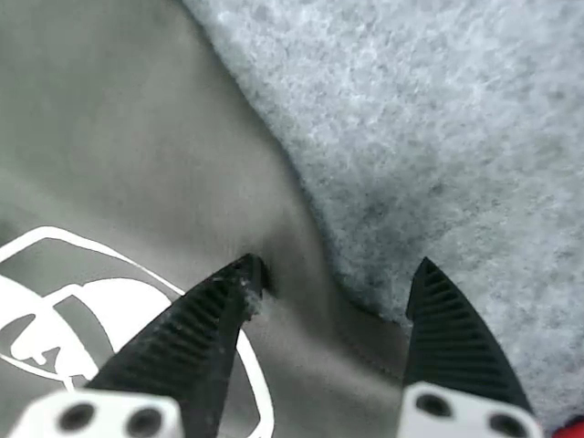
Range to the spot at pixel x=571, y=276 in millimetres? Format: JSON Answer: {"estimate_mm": 124}
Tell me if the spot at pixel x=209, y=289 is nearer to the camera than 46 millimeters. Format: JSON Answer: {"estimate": false}
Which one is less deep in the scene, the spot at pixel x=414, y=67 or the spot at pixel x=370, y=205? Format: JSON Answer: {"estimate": "spot at pixel x=414, y=67"}
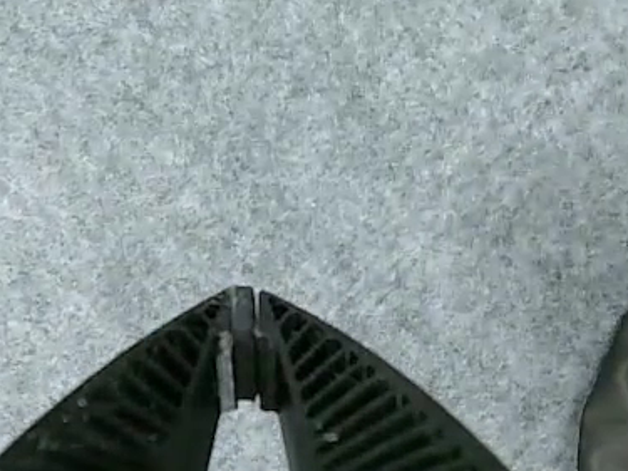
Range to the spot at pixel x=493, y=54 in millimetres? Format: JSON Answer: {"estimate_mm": 264}
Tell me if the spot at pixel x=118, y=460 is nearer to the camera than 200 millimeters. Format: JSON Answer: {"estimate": true}
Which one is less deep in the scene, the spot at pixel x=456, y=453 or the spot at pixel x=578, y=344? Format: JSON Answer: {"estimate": "spot at pixel x=456, y=453"}
